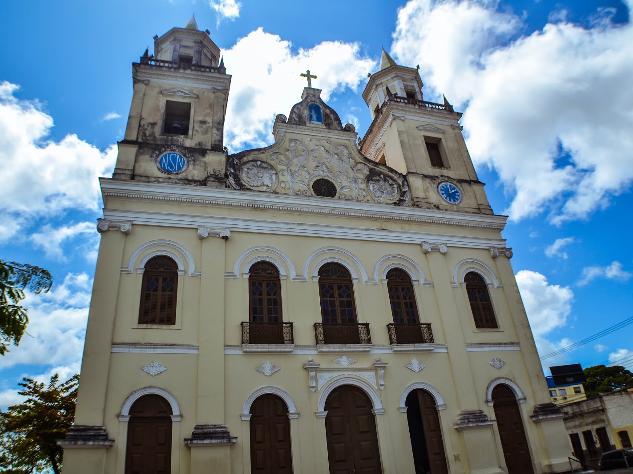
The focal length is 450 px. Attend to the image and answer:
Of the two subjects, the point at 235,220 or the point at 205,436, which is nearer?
the point at 205,436

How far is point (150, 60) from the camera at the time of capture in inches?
578

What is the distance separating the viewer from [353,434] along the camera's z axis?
36.9 ft

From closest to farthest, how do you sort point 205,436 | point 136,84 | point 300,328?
point 205,436
point 300,328
point 136,84

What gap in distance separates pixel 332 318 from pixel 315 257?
5.92 ft

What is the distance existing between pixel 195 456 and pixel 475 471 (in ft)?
23.1

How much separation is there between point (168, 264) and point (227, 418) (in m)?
4.15

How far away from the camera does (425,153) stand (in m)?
16.6

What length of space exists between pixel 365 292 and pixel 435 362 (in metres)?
2.72

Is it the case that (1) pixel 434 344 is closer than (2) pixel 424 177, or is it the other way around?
(1) pixel 434 344

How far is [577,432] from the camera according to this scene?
25507 mm

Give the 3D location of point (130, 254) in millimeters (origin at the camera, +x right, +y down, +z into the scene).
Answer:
(-4745, 442, 11431)

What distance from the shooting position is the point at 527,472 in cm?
1223

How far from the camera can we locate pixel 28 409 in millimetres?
14881

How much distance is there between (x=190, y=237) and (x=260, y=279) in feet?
7.20

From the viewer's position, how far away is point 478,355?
1325 cm

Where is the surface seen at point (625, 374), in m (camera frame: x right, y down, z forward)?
(28.53, 12.70, 42.25)

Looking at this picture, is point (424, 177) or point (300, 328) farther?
point (424, 177)

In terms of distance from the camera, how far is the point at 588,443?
24.8 metres

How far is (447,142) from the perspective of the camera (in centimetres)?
1731

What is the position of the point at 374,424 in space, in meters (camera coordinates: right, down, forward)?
(1.48, 4.76, 11.48)

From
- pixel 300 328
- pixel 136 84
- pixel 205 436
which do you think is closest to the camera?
pixel 205 436

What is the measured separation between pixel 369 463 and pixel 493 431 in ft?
12.1
